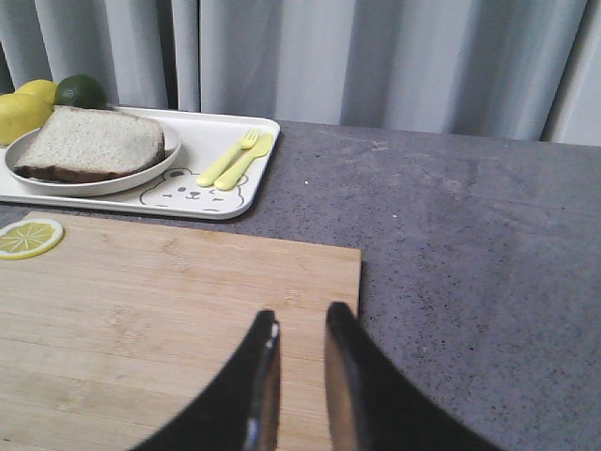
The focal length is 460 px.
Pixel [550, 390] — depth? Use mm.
Around 322 mm.
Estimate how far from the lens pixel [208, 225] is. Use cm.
Around 47.8 cm.
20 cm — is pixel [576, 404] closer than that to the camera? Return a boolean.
False
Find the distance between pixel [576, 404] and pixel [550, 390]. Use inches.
Around 0.7 in.
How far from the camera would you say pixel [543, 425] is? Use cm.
Around 30.0 cm.
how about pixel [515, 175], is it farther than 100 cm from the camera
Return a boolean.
False
